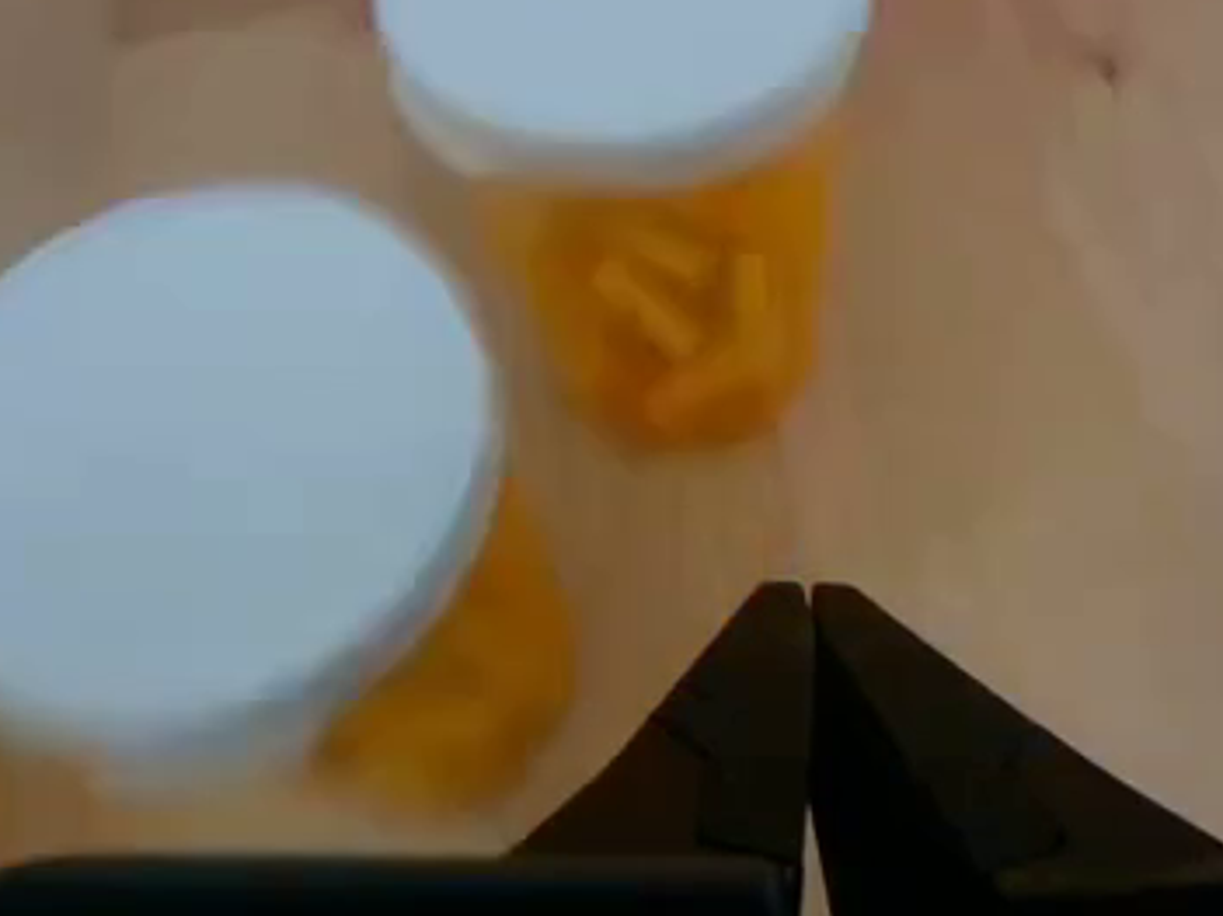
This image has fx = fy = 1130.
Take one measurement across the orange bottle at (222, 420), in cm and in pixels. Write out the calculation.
True span ≈ 4.6 cm
Edges: (222, 186), (222, 785)
Span in the image = 785 - 186 = 599 px
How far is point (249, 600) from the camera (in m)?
0.074
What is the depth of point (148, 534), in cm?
7.7
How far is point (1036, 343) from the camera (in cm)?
16.1
